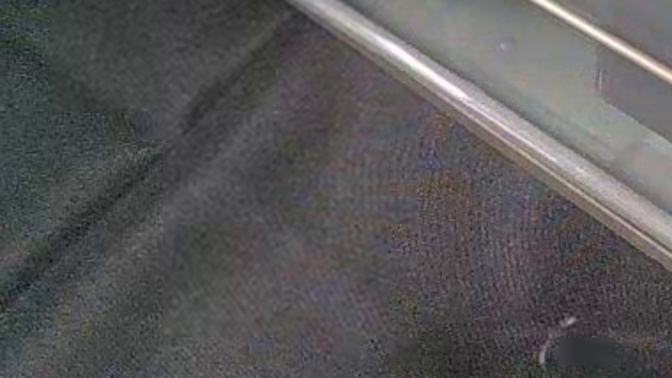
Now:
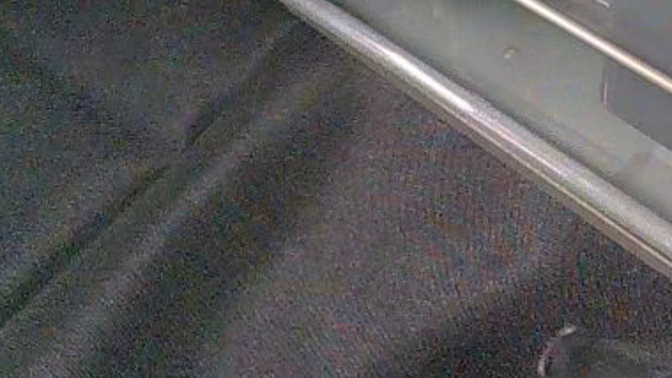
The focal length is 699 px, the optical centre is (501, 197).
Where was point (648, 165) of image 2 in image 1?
[641, 152]
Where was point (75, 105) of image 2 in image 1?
[70, 95]
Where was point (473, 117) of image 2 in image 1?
[468, 106]
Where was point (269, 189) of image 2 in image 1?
[265, 179]
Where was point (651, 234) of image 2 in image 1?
[646, 222]
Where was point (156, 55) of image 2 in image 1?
[151, 45]
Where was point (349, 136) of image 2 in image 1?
[345, 126]
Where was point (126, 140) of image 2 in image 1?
[121, 130]
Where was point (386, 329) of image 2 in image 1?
[382, 317]
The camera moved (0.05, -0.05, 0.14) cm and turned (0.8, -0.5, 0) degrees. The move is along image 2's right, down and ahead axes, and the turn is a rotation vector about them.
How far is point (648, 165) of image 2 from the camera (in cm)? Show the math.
Match in image 1: (641, 152)
Lens distortion: small
With the camera's turn undone = (641, 152) rotated by (-0.8, 0.5, 0) degrees = (647, 162)
Parallax in y = 162 - 165 = -3 px, too small to triangulate
Depth: about 20.6 cm
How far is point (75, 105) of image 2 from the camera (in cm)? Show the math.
Match in image 1: (70, 95)
Lens distortion: small
With the camera's turn undone = (70, 95) rotated by (-0.8, 0.5, 0) degrees = (79, 105)
Parallax in x = 79 - 75 = 4 px, too small to triangulate
Depth: about 24.1 cm
